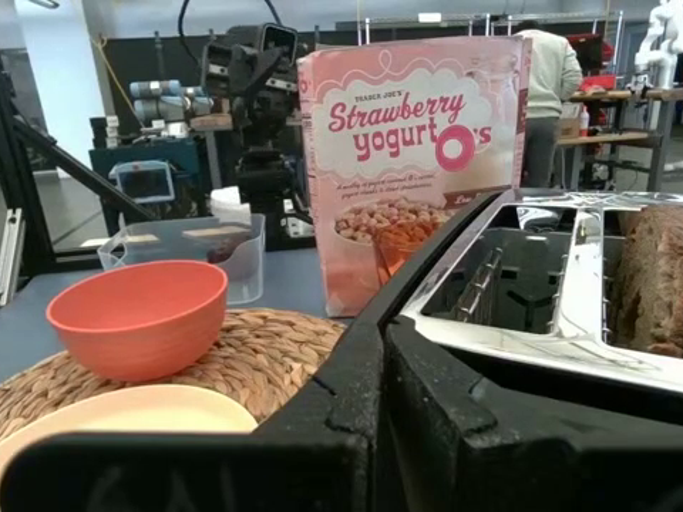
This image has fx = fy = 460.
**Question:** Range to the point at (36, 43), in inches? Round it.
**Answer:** Roughly 172in

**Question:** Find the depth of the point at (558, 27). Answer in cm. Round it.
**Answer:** Roughly 439cm

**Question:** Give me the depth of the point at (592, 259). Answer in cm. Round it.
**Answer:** Roughly 17cm

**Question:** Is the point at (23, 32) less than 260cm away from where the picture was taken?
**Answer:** No

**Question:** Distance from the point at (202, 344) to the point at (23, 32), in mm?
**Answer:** Roughly 5401mm

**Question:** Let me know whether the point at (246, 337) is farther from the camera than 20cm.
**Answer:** Yes

